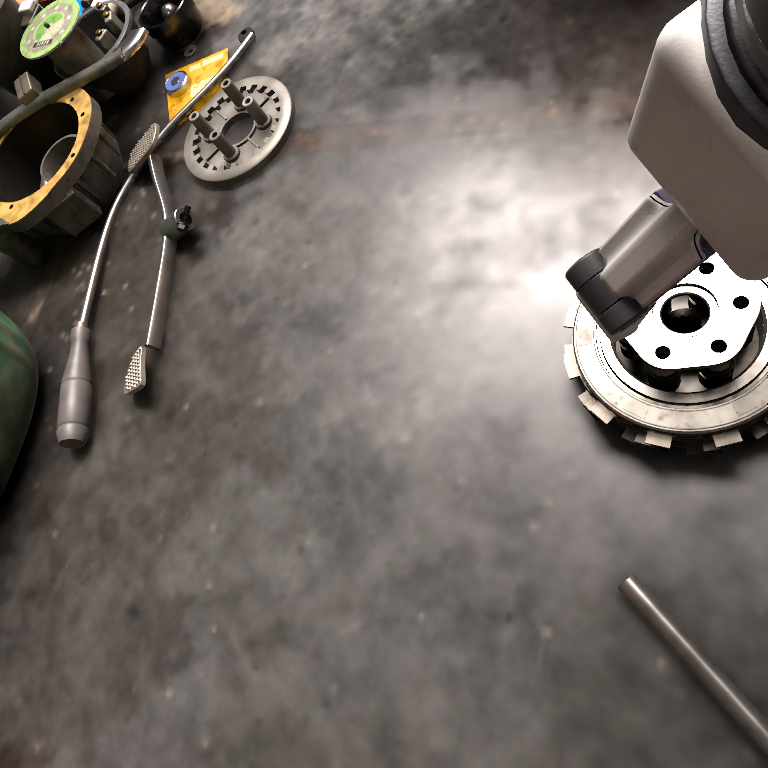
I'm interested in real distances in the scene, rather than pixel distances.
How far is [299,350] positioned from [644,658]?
0.901ft

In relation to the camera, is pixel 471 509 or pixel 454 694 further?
pixel 471 509

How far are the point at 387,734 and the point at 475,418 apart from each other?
174 millimetres

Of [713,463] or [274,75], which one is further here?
[274,75]

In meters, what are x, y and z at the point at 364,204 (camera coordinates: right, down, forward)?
(-0.014, -0.129, 0.474)

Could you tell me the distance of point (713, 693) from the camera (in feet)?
0.93

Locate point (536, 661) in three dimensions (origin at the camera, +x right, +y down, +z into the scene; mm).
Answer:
(75, 137, 324)

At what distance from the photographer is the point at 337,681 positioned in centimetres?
35.9

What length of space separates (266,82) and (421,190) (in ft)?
0.65

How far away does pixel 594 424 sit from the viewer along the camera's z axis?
354mm

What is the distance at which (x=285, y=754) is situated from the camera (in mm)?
356

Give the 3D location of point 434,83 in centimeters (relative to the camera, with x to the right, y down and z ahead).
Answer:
(3.8, -22.4, 48.9)

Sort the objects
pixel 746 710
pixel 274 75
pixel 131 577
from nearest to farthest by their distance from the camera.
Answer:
pixel 746 710 < pixel 131 577 < pixel 274 75

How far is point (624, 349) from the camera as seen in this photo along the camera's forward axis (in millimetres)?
341

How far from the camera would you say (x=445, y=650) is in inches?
13.48

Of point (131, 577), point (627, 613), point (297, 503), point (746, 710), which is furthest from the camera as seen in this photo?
point (131, 577)

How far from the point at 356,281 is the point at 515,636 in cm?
24.7

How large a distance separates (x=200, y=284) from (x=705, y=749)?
431mm

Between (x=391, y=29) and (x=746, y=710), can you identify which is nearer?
(x=746, y=710)

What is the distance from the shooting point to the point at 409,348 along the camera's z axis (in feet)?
1.36

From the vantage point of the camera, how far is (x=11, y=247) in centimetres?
57.4

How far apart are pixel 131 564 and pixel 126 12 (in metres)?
0.49

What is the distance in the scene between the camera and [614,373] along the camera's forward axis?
33.2 centimetres
